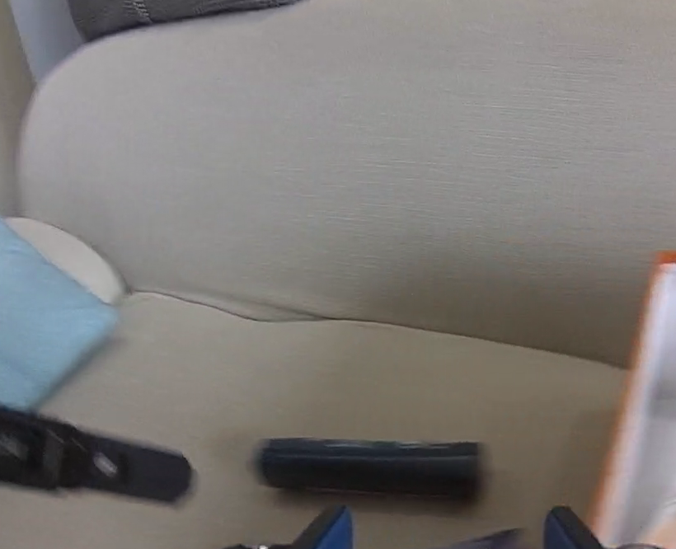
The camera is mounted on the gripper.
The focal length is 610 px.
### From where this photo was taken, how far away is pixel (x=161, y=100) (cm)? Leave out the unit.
61.4

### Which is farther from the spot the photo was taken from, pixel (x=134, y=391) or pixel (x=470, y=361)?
pixel (x=134, y=391)

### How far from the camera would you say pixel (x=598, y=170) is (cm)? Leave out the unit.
41.6

